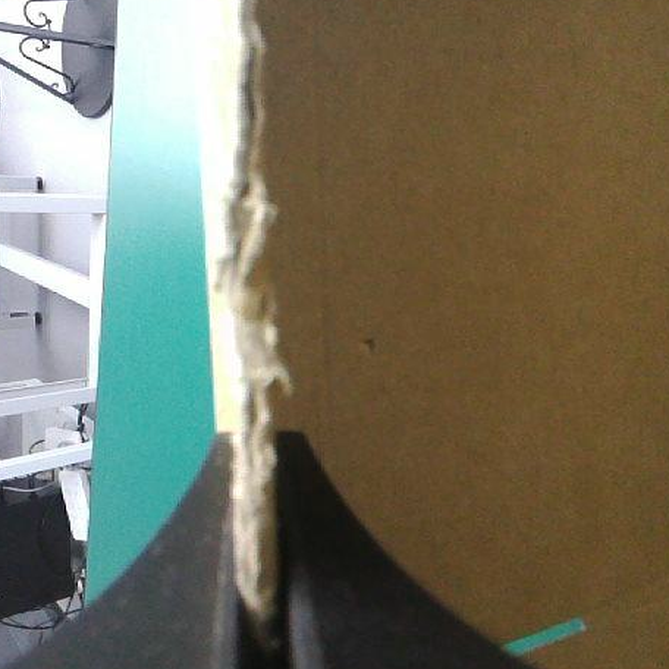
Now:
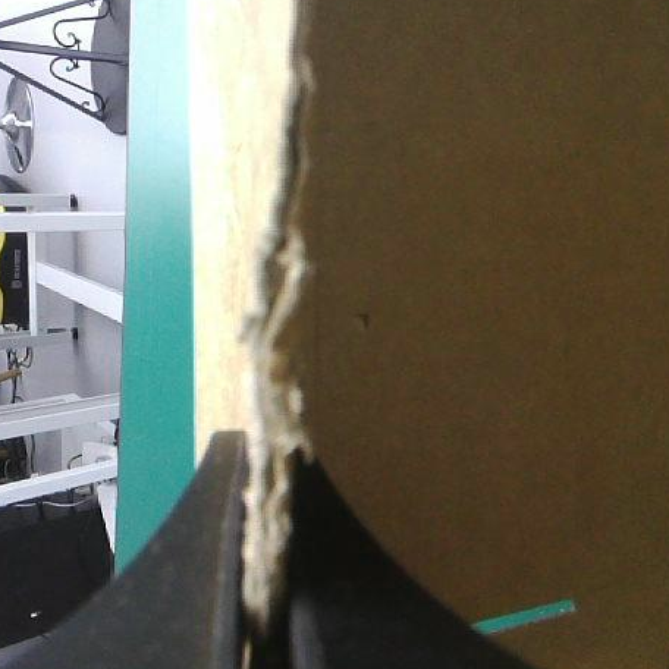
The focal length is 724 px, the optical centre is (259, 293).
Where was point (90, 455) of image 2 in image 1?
[52, 440]
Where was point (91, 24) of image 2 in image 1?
[63, 4]
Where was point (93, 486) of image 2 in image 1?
[54, 471]
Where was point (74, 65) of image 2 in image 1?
[44, 45]
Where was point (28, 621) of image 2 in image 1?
out of view
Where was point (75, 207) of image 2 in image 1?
[41, 189]
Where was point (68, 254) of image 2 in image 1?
[32, 237]
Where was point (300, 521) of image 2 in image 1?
on the gripper
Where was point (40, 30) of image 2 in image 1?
[10, 8]
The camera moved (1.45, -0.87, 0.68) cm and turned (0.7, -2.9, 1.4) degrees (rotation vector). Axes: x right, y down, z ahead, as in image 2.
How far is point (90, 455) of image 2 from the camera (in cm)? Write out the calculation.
Same point in image 1: (52, 440)
Lens distortion: small
With the camera's turn undone = (52, 440) rotated by (-0.7, 2.9, -1.4) degrees = (94, 452)
Parallax in x = 94 - 90 = 4 px, too small to triangulate
Depth by eye ≈ 247.2 cm
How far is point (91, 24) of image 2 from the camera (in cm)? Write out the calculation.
Same point in image 1: (63, 4)
Lens distortion: small
With the camera's turn undone = (63, 4) rotated by (-0.7, 2.9, -1.4) degrees = (96, 22)
Parallax in x = 96 - 91 = 5 px, too small to triangulate
Depth by eye ≈ 267.8 cm
